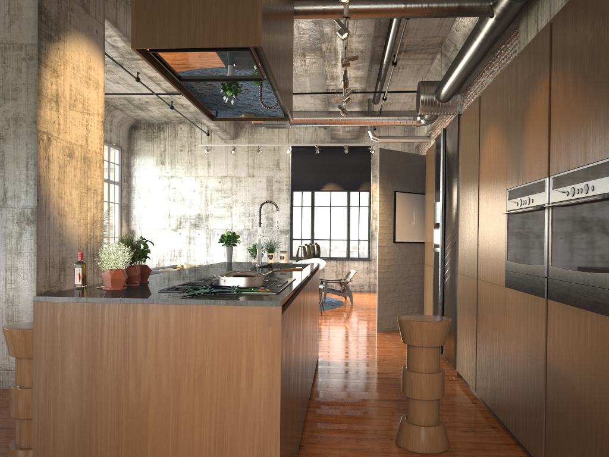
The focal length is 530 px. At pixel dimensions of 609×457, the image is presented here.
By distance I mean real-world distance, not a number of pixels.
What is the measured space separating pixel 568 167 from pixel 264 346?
208 cm

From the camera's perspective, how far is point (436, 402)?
396 centimetres

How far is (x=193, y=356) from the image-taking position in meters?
2.58

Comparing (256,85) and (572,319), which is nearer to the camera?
(572,319)

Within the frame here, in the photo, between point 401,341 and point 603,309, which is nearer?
point 603,309

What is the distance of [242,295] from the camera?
110 inches

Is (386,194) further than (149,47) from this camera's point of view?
Yes

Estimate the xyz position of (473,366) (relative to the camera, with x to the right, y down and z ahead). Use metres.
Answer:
(1.70, 1.22, 5.32)

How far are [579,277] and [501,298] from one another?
1.48m

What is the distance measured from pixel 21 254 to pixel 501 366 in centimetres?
472

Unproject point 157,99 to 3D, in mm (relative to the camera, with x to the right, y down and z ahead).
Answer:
(-3939, -3901, 14106)

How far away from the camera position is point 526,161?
152 inches

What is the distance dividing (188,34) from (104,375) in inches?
68.6

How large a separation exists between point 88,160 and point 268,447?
16.5 ft

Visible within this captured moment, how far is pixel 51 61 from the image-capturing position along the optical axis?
5.59 m

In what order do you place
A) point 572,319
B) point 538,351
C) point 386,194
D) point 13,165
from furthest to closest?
point 386,194
point 13,165
point 538,351
point 572,319

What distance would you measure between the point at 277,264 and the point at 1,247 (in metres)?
3.05

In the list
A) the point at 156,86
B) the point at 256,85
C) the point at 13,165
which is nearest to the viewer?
the point at 256,85

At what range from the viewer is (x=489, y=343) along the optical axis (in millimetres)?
4754

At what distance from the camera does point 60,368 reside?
2.62m

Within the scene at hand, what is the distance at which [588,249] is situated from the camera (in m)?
2.87

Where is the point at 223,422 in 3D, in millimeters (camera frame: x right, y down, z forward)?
(-392, 863, 2567)

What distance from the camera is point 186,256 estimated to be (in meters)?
16.6
